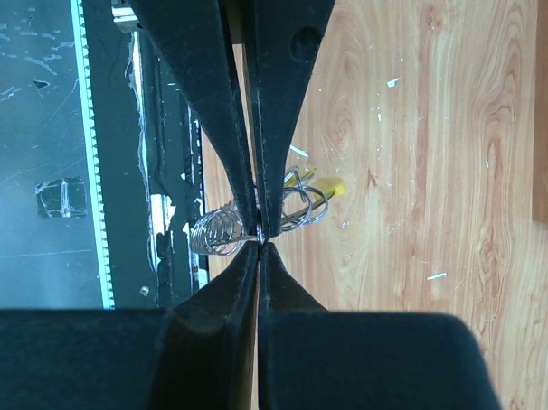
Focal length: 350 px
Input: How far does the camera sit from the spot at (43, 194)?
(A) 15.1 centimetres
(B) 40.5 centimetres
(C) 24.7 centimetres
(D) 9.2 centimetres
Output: B
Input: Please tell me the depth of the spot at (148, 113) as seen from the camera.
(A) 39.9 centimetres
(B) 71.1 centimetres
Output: A
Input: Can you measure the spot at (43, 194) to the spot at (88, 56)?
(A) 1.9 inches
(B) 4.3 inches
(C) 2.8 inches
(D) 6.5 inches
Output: D
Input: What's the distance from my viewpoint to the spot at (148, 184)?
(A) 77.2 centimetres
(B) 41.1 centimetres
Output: B
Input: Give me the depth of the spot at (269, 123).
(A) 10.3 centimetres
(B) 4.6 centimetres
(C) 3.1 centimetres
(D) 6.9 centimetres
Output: A
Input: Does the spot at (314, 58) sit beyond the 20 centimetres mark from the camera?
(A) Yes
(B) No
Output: B
